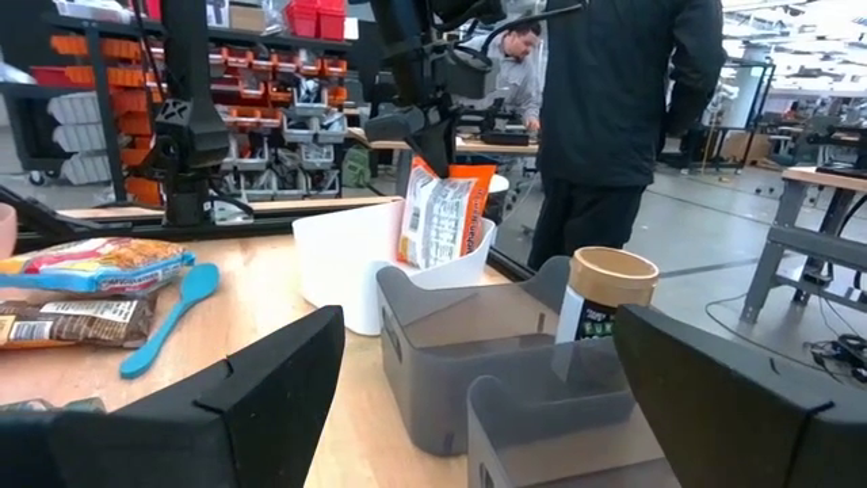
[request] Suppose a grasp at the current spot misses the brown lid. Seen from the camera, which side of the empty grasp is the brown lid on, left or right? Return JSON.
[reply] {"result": "right"}
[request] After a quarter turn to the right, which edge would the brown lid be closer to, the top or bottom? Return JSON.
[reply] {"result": "bottom"}
